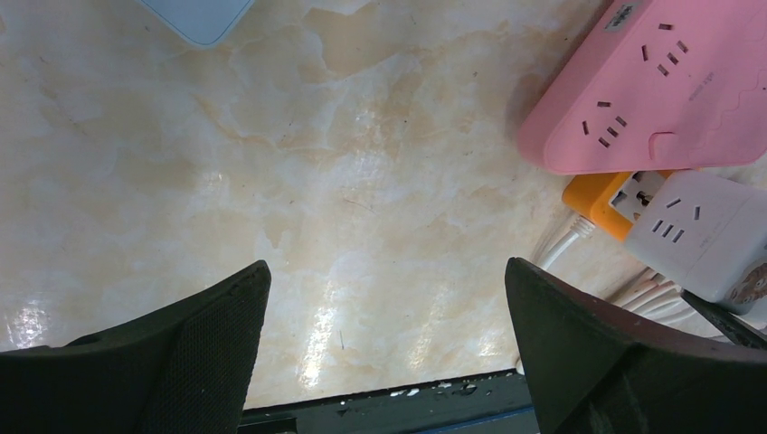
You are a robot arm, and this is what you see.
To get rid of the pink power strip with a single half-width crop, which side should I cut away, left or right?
Right

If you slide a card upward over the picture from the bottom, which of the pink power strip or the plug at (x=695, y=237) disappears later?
The pink power strip

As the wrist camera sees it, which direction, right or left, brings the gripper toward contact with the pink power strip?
Right

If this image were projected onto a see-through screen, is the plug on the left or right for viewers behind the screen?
Left

